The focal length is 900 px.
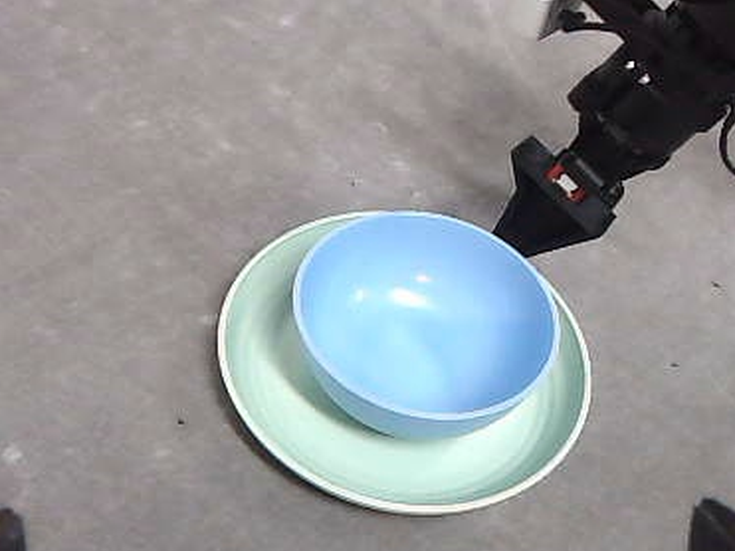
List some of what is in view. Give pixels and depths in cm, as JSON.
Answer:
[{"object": "bowl", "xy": [424, 322], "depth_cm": 50.9}]

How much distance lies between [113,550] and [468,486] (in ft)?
0.560

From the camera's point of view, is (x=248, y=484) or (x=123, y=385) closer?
(x=248, y=484)

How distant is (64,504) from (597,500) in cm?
26.3

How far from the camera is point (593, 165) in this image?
0.501m

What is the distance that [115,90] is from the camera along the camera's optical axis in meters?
0.622

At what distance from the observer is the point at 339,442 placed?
45.0 centimetres

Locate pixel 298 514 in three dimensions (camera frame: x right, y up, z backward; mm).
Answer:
(-33, -115, -428)

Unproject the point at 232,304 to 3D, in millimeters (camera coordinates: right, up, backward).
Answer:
(-72, -16, -482)

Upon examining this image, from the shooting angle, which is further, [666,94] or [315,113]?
[315,113]

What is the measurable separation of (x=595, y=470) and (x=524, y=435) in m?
0.043

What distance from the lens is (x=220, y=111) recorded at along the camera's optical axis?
624 mm

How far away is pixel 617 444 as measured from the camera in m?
0.485

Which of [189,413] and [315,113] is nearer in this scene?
[189,413]

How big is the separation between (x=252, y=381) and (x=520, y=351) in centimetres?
14.2

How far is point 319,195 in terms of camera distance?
1.913 ft

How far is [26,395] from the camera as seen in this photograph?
0.451 metres

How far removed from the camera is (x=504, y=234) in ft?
1.822
